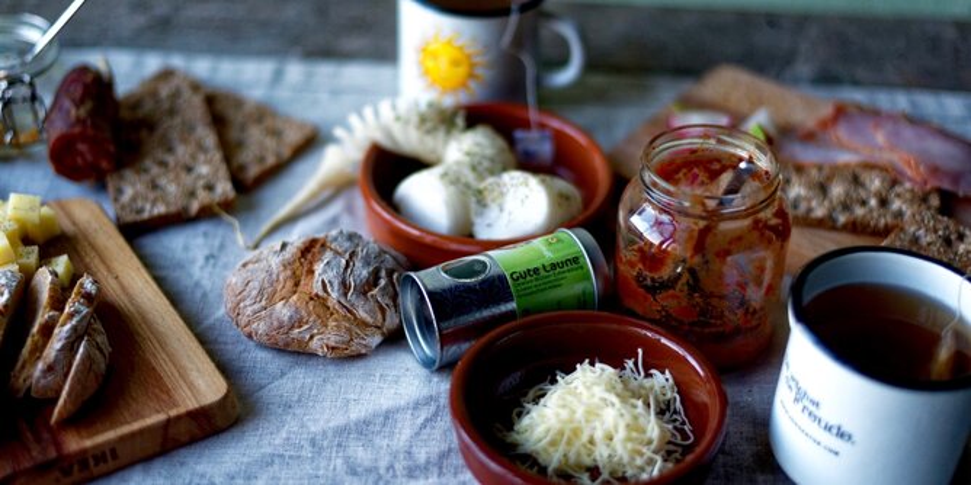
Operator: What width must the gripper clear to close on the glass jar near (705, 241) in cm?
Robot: 8.3 cm
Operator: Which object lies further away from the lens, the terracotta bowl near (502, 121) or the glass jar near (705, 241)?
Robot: The terracotta bowl
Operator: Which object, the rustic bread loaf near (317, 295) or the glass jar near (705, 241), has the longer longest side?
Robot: The glass jar
